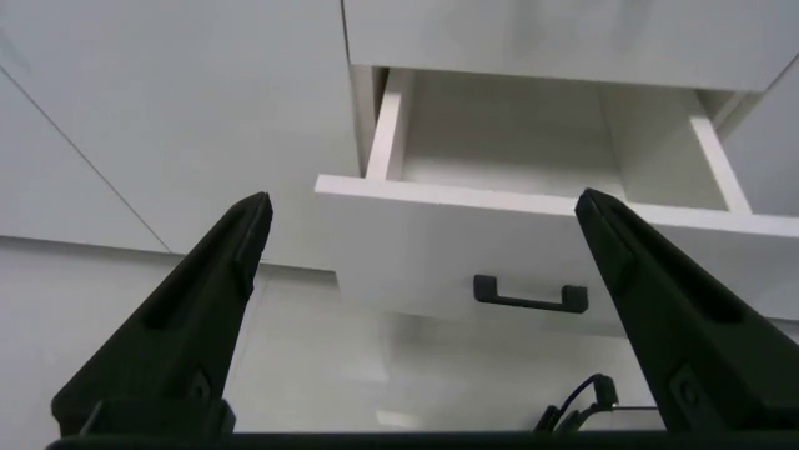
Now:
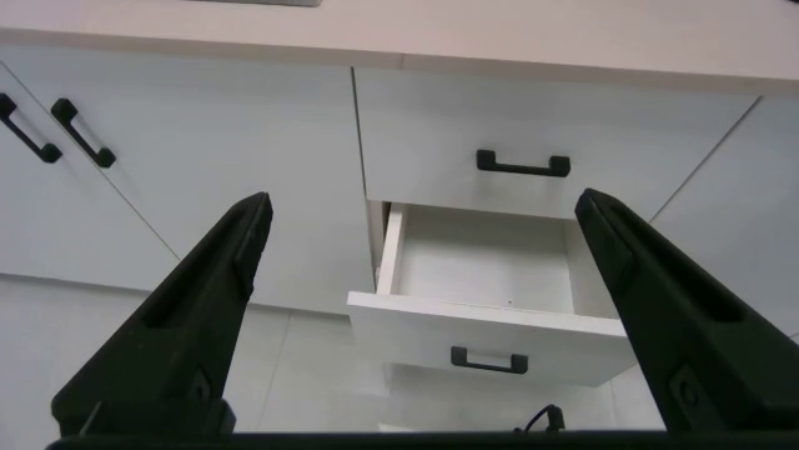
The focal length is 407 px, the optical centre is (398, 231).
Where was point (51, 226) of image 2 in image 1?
out of view
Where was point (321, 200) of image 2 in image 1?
[274, 25]
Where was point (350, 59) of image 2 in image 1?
out of view
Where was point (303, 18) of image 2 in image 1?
out of view
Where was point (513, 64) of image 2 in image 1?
out of view
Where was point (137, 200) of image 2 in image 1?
[7, 42]
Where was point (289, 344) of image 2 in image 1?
[267, 311]
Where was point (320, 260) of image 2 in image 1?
[285, 155]
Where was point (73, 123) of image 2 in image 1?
out of view
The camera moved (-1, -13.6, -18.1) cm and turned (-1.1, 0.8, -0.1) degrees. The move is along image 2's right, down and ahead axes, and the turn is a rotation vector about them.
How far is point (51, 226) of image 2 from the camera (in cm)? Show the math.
Same point in image 1: out of view, so can't triangulate
Estimated depth ≈ 60.1 cm
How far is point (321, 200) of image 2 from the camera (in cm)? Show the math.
Same point in image 1: (274, 25)
Lens distortion: small
With the camera's turn undone = (274, 25) rotated by (1.1, -0.8, 0.1) degrees = (267, 14)
Parallax in y = 14 - 200 = -186 px
Pixels from centre = 14 - 231 = -217 px
Depth = (focal length · move down - pixels from centre · move ahead) / parallax = (407 · (-13.6) - (-217) · (-18.1)) / (-186) = (-5535.2 - 3927.7) / (-186) = -9462.9 / (-186) = 50.9 cm
